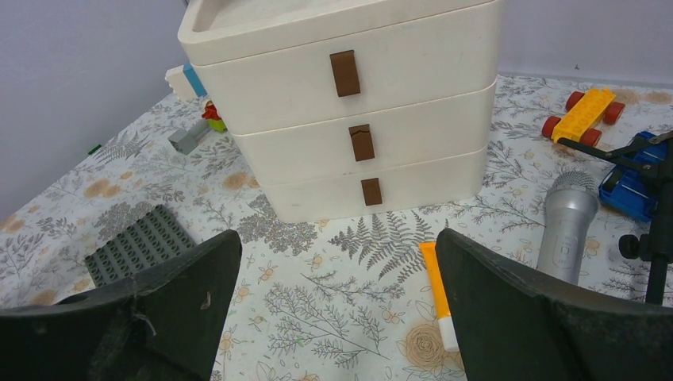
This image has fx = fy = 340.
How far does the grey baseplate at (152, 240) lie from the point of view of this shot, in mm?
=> That's 479 millimetres.
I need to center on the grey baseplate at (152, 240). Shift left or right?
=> Going by the photo, left.
